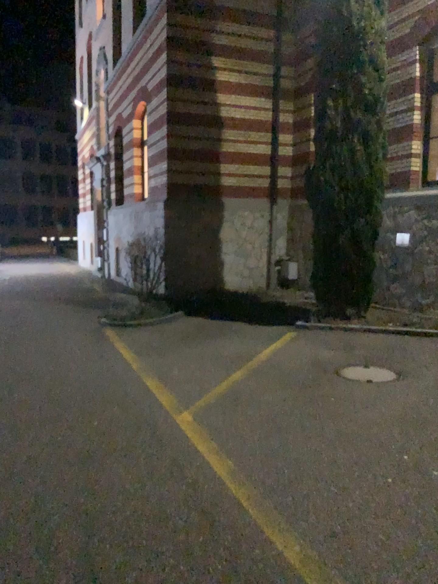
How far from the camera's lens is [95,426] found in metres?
4.01

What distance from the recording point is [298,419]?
13.3 feet

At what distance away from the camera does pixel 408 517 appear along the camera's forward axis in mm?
2629

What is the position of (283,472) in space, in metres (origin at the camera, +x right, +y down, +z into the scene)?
(0.42, 1.20, 3.15)

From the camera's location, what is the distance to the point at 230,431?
382cm

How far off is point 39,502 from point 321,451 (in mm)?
1868

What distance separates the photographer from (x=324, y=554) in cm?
235

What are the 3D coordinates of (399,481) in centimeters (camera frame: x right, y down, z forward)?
(111, 120, 301)

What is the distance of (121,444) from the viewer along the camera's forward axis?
12.0ft

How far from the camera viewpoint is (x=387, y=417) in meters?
4.03

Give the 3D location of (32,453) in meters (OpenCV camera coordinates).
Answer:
(-1.34, 1.21, 3.53)

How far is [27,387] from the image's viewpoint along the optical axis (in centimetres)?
491

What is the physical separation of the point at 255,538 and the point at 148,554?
540mm

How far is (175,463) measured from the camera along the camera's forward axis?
3320mm

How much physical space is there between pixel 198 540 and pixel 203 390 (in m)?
2.33
